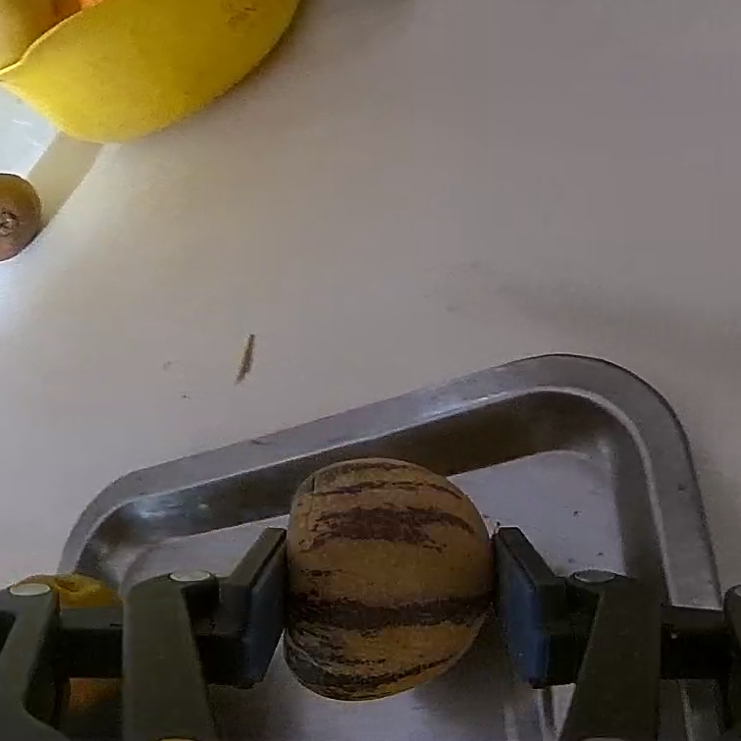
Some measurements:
To place the striped fruit at (386, 546) at the yellow bowl at (140, 59), the robot would have to move it horizontally to the left in the image.
The yellow bowl at (140, 59) is the target; the vertical direction the striped fruit at (386, 546) needs to travel in the image is up.
toward the striped fruit at (386, 546), the camera-relative depth direction for the yellow bowl at (140, 59): closer
